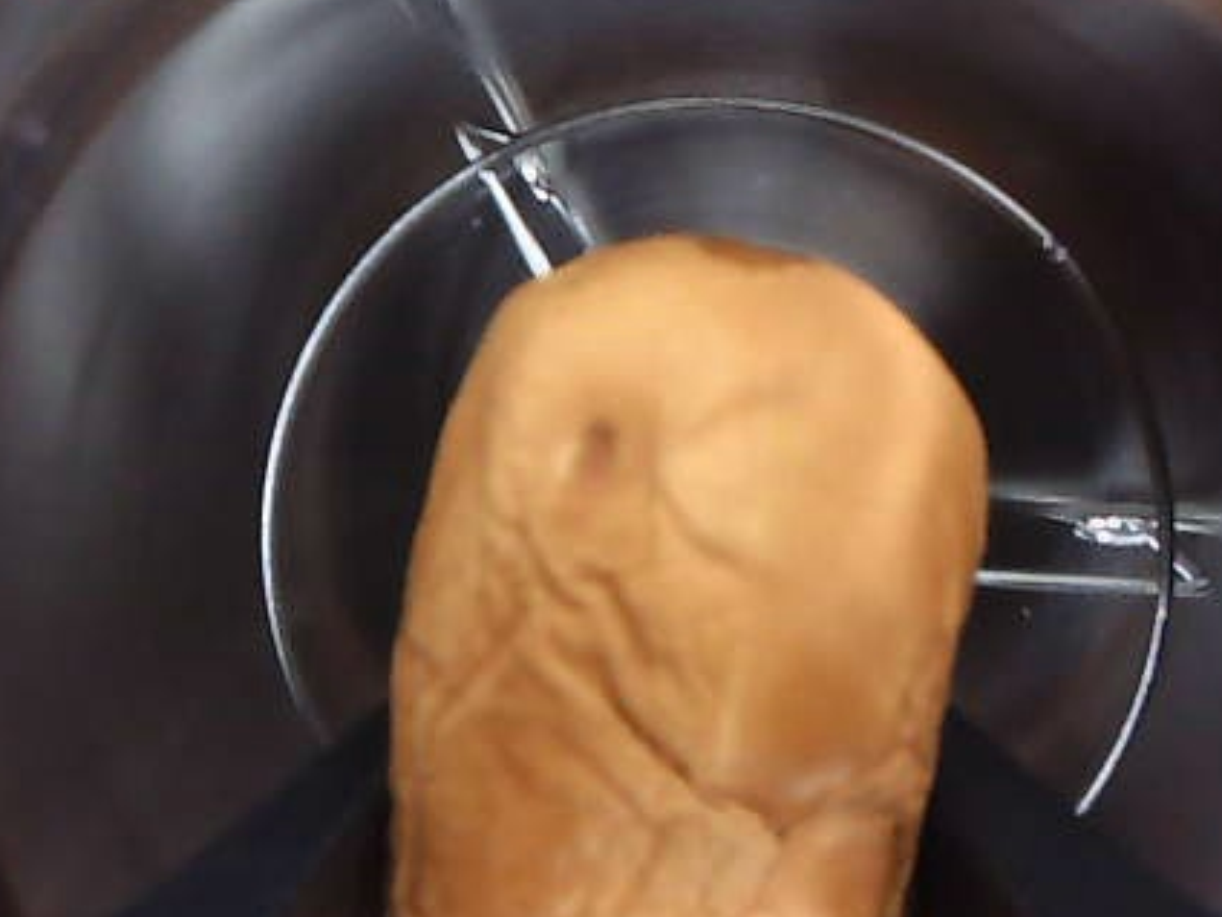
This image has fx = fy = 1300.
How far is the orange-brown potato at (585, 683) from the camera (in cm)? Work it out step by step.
Real span ≈ 4.1 cm
Opposite edges: (394, 649), (939, 748)
Span in pixels = √((939 − 394)² + (748 − 649)²) = 554 px
Distance = focal length × real span / span in pixels = 1300 × 4.1 / 554 = 9.6 cm
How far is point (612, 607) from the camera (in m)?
0.091
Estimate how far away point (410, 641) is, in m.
0.097
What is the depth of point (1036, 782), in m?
0.101
